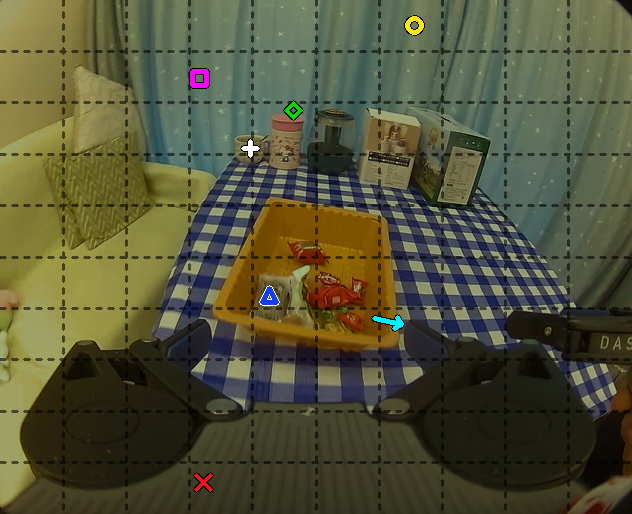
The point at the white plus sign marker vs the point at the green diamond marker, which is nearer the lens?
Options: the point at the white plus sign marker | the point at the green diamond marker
the point at the white plus sign marker
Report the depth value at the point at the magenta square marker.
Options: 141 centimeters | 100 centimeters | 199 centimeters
100 centimeters
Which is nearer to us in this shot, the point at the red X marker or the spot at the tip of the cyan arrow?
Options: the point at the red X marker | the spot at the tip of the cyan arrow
the point at the red X marker
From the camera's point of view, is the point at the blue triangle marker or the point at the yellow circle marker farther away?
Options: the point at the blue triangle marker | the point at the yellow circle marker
the point at the yellow circle marker
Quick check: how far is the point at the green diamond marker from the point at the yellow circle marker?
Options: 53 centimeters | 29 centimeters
53 centimeters
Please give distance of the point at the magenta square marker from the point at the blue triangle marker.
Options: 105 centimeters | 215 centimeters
105 centimeters
